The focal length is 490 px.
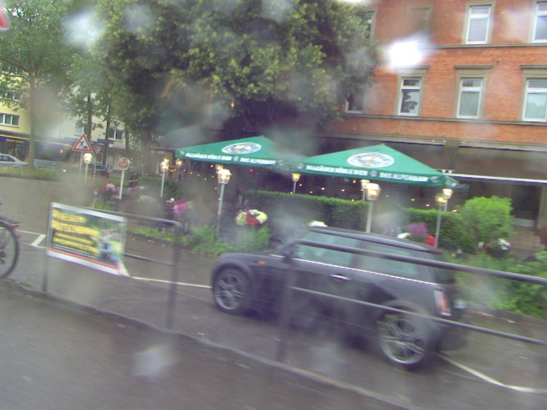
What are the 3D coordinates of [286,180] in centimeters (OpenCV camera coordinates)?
(70, -135, 2759)

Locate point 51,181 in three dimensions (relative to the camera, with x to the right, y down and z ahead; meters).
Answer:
(-16.15, -1.64, 34.62)

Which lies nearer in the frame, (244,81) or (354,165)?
(354,165)

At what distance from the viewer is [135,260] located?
10.5 meters

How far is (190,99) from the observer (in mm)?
18091

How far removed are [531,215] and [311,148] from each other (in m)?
10.8

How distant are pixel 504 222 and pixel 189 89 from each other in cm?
1112

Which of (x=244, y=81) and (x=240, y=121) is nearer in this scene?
(x=244, y=81)

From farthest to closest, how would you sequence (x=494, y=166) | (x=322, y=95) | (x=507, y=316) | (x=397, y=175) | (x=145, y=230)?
1. (x=494, y=166)
2. (x=322, y=95)
3. (x=145, y=230)
4. (x=397, y=175)
5. (x=507, y=316)

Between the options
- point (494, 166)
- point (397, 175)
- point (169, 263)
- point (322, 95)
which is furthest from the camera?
point (494, 166)

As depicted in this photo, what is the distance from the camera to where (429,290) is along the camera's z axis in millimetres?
5720

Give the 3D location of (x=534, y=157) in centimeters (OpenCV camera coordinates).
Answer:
(1136, -200, 2176)

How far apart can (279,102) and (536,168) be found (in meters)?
11.0

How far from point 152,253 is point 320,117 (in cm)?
1198

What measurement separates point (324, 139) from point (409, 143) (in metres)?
4.43

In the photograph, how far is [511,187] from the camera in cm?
2279

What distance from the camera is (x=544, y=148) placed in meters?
22.1

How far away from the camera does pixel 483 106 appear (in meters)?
23.2

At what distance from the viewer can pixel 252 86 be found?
16713 millimetres

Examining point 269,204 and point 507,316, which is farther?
point 269,204

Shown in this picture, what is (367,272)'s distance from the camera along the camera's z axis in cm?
605

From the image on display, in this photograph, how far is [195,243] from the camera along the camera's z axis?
13.4 meters

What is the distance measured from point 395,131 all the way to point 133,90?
12999mm
